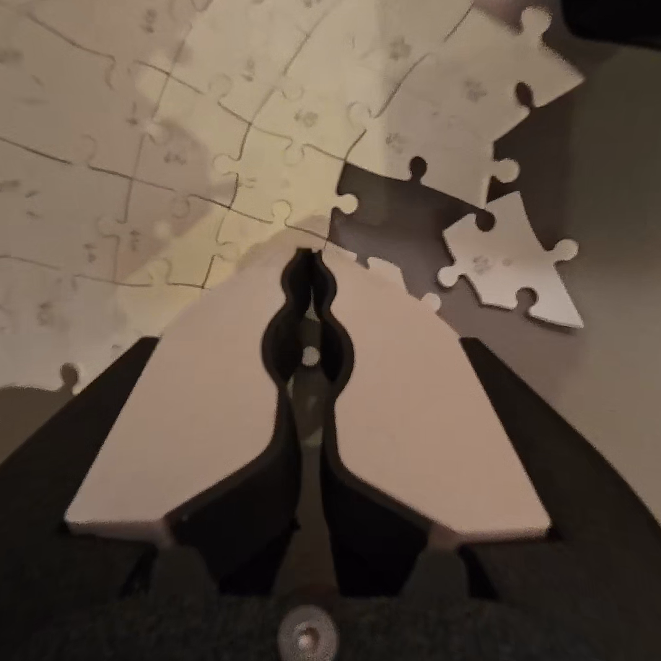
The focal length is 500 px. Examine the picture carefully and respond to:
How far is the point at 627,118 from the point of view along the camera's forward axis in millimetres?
137

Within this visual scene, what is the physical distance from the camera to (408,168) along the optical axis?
141mm

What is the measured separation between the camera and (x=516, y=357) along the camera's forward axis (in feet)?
0.47

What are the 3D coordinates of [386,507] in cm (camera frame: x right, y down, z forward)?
(0.7, 2.3, 6.8)

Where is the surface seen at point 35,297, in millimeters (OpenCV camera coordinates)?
(-62, -7, 102)

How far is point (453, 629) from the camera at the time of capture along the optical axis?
5.3cm

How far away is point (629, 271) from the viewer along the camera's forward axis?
0.14 m

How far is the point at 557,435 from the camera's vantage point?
7.8 centimetres

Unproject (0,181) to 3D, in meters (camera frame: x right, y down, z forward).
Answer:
(-0.059, -0.027, 0.085)

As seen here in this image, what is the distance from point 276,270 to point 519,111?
7.3 cm

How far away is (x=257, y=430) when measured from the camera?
0.08 meters

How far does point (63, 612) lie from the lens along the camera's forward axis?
5.6 cm

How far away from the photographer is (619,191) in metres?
0.14
